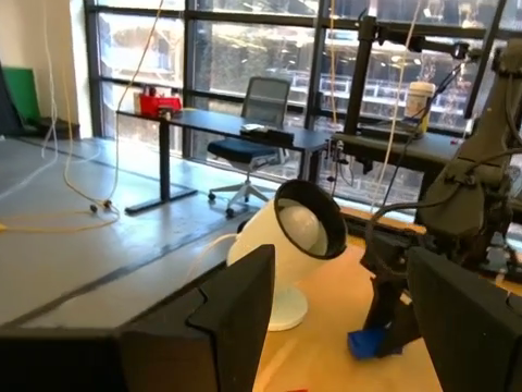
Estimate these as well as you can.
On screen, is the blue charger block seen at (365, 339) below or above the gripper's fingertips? The blue charger block seen at (365, 339) appears below the gripper's fingertips in the photo.
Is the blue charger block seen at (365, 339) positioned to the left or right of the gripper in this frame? That's right.
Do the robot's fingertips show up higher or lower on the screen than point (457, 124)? In the image, the robot's fingertips appear lower than point (457, 124).
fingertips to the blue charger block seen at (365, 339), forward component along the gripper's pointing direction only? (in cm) Estimated 25.4 cm.
